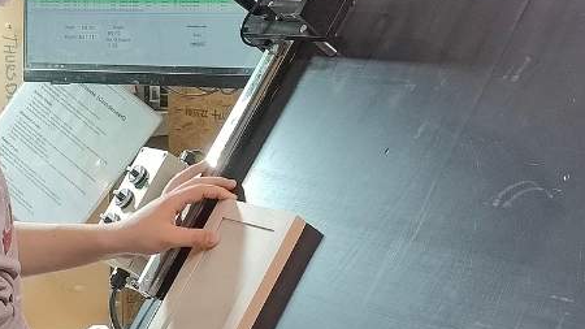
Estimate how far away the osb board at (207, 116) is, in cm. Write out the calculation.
Opposite edges: (167, 98), (239, 97)
True size ≈ 22.1 cm
Apparent size = √((239 - 167)² + (98 - 97)²) = 72 px
Focal length ≈ 1110 px
Distance from the camera = focal length · true size / apparent size = 1110 · 22.1 / 72 = 340.7 cm
